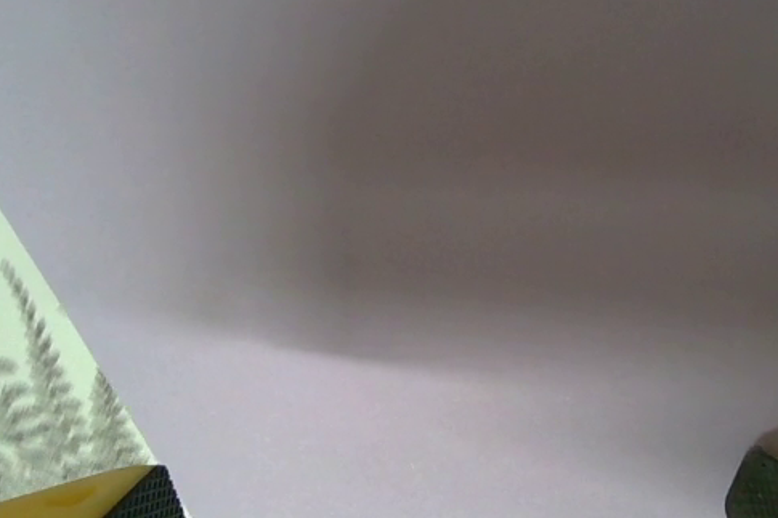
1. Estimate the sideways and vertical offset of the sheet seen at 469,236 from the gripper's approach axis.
Right 0.1 cm, then up 3.3 cm
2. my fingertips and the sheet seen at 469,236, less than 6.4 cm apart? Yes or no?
Yes
